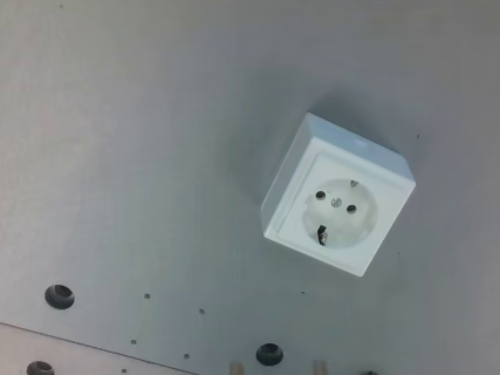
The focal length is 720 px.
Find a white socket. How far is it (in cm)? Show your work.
Location: (340, 190)
Opposite edges: (310, 255), (364, 139)
Span in the image = sqrt((364 - 310)^2 + (255 - 139)^2) = 128 px
Real span: about 7.1 cm
Depth = focal length * real span / span in the image = 720 * 7.1 / 128 = 39.9 cm
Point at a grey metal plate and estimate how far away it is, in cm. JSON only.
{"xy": [88, 137], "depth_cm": 41.0}
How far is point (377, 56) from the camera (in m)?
0.387
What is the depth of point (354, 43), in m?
0.385
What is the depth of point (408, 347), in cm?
46.8
